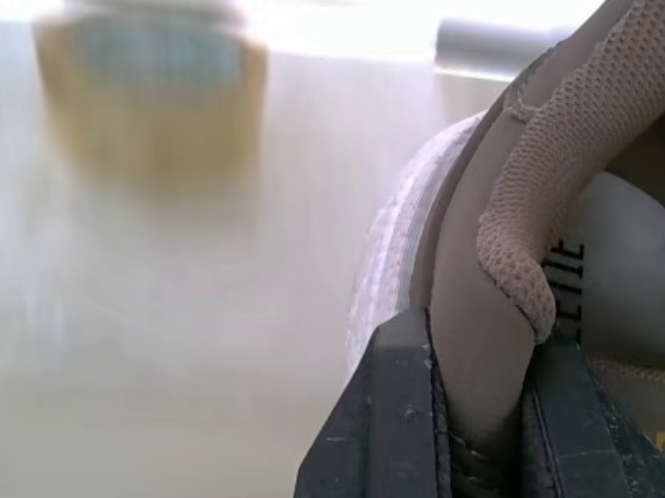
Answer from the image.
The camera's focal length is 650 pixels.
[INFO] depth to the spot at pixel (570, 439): 0.06 m
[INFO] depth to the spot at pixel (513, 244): 0.07 m
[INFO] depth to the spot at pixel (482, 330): 0.07 m
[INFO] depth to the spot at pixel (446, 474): 0.06 m
